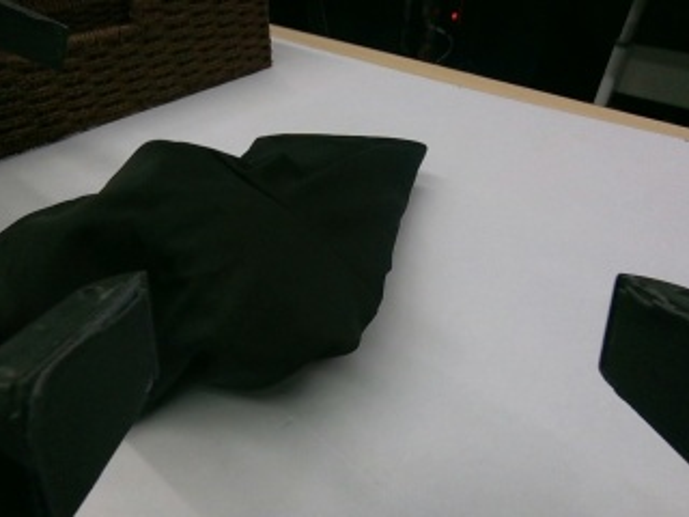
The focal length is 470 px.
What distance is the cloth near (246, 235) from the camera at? The cloth near (246, 235) has a depth from the camera of 0.193 metres.
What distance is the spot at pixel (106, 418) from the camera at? The spot at pixel (106, 418) has a depth from the camera of 0.069 metres.
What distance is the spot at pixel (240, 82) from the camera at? The spot at pixel (240, 82) has a depth from the camera of 0.473 metres.
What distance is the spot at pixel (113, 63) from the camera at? The spot at pixel (113, 63) has a depth from the camera of 0.380 metres.
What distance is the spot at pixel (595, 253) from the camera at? The spot at pixel (595, 253) has a depth from the camera of 0.275 metres.
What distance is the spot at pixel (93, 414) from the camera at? The spot at pixel (93, 414) has a depth from the camera of 0.066 metres.
